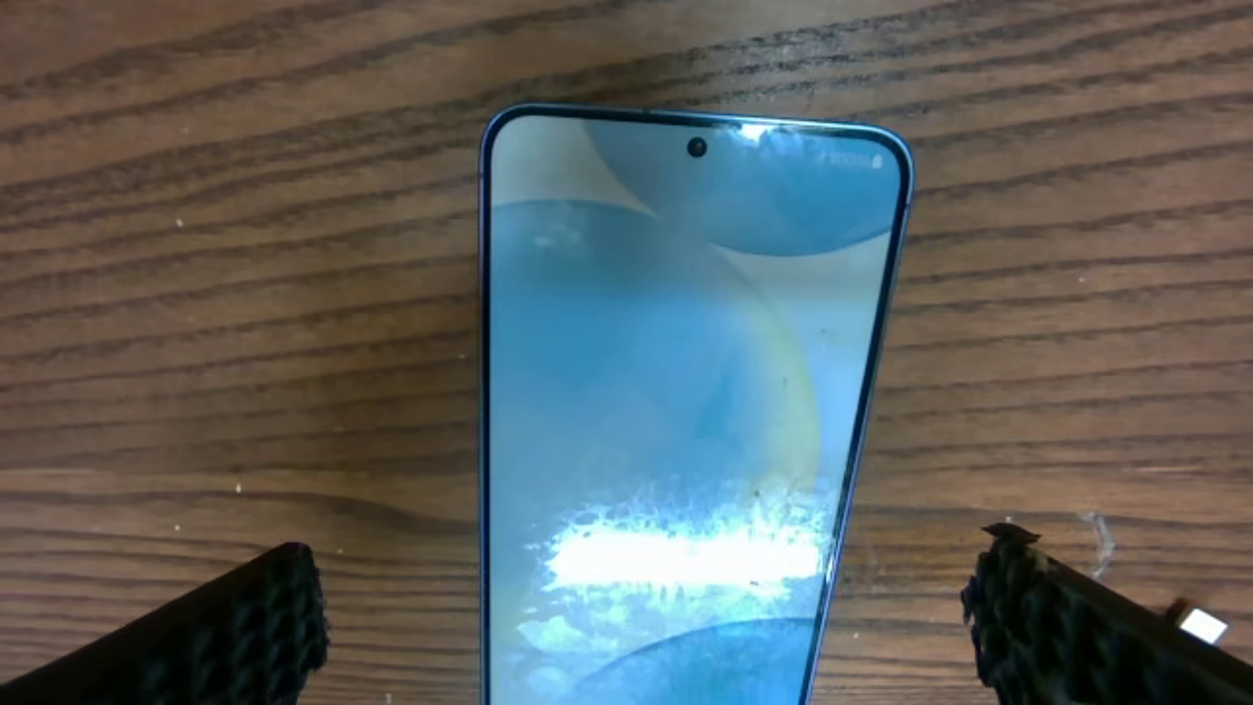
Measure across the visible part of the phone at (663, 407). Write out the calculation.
True size ≈ 7.6 cm
Opposite edges: (483, 403), (865, 413)
Apparent size = √((865 - 483)² + (413 - 403)²) = 382 px
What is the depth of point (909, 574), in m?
0.144
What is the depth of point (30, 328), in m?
0.132
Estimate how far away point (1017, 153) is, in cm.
11.6
